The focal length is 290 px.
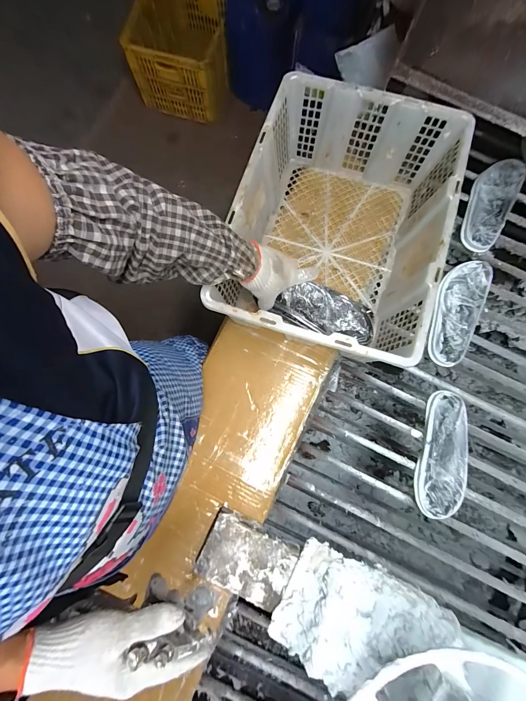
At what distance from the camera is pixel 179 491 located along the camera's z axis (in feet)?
1.83

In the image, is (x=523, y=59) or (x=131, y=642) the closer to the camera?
(x=131, y=642)

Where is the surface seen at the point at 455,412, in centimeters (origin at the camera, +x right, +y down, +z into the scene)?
(40.6, 13.2, 61.7)

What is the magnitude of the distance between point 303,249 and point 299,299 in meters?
0.14

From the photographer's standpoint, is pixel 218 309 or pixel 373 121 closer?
pixel 218 309

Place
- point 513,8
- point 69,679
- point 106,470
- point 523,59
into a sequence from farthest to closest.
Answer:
point 523,59
point 513,8
point 69,679
point 106,470

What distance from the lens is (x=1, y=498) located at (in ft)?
0.54

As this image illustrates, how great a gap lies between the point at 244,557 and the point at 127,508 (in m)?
0.32

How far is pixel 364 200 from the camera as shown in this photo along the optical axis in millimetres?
663

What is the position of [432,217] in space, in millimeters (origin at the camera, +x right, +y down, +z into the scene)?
(303, -238, 520)

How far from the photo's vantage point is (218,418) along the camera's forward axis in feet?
1.90

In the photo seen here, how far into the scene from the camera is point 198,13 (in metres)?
1.77

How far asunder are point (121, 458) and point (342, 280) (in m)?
0.54

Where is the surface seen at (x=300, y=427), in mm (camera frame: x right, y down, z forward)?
(74, 152, 578)

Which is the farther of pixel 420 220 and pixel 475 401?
pixel 475 401

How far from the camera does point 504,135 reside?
720 mm

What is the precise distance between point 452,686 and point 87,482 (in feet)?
1.28

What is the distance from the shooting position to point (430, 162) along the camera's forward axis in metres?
0.60

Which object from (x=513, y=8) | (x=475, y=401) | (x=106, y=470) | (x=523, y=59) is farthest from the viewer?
(x=475, y=401)

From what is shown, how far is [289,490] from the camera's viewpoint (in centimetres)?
117.6

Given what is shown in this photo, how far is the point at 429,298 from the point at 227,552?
0.55 m

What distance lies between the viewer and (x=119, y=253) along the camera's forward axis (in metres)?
0.30

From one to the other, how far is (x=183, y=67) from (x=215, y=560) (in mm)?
2005
